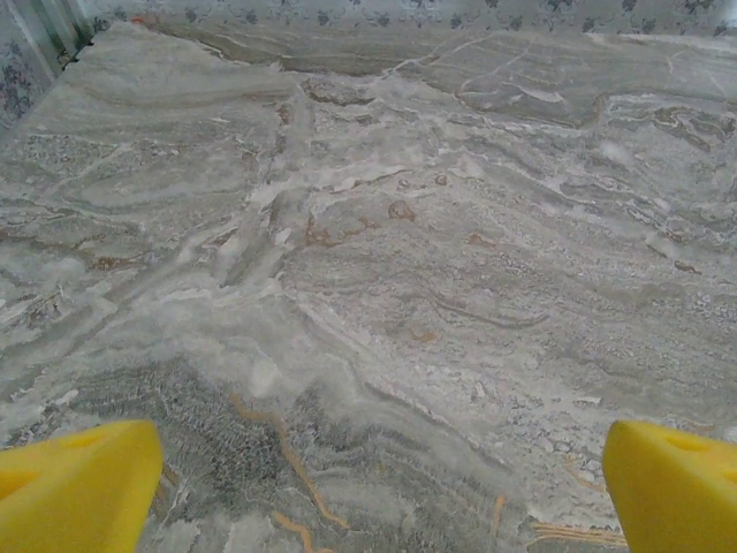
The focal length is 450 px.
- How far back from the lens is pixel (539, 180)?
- 25.2 cm
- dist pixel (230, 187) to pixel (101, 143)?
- 9.5 cm
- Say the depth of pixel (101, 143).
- 27.0 cm
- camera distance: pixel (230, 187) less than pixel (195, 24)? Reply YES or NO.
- YES
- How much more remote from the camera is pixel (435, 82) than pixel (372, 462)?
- 16.2 cm
